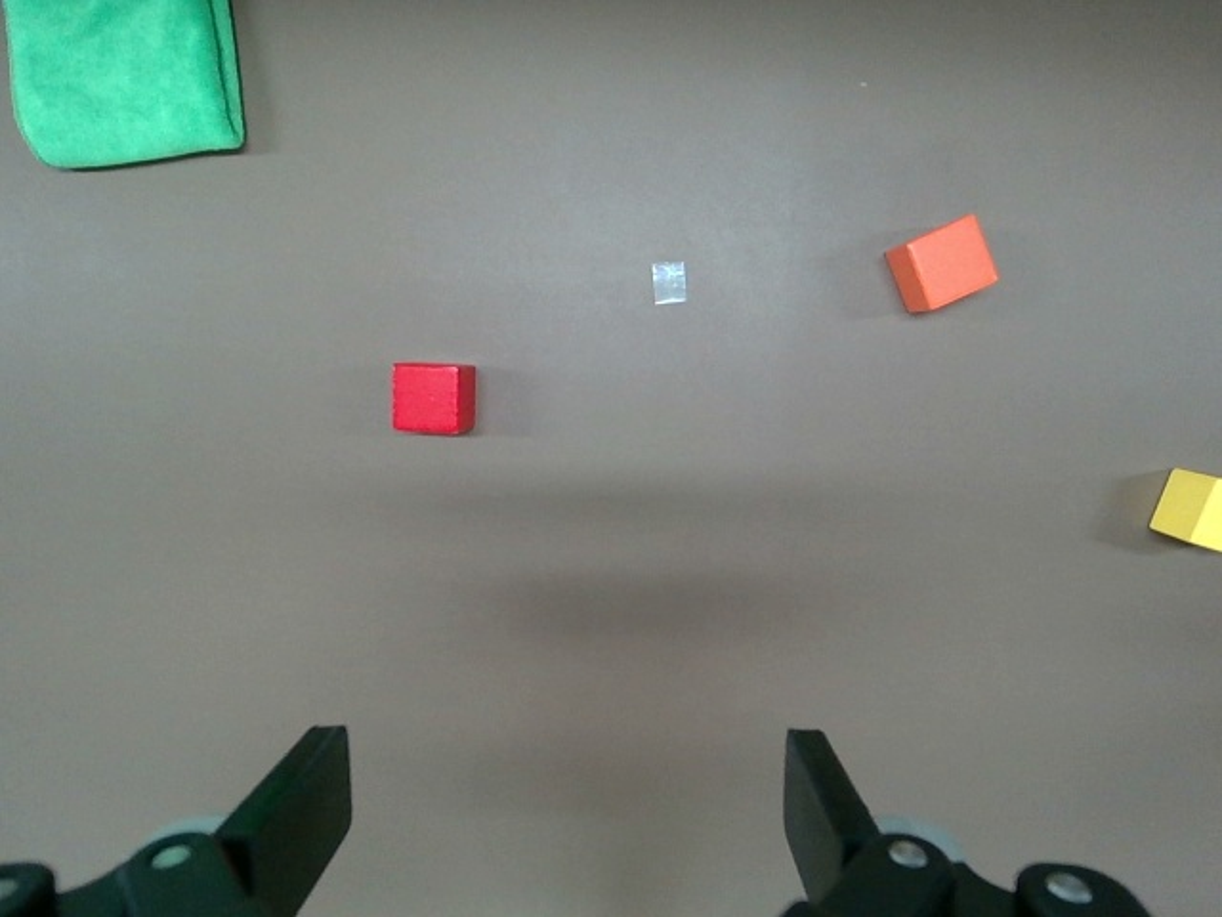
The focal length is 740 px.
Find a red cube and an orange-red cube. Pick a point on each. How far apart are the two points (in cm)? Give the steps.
Red cube: at (430, 392), depth ≈ 53.2 cm
Orange-red cube: at (944, 266), depth ≈ 50.4 cm
Difference in the image plane ≈ 36.8 cm
Depth difference = 53.2 - 50.4 = 2.8 cm
Straight-line distance = √(difference in the image plane² + depth difference²) = √(36.8² + 2.8²) = 36.9 cm
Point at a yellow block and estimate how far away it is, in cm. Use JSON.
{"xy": [1190, 505], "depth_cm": 53.9}
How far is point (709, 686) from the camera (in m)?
0.608
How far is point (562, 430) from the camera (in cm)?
58.2
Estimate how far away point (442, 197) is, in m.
0.559
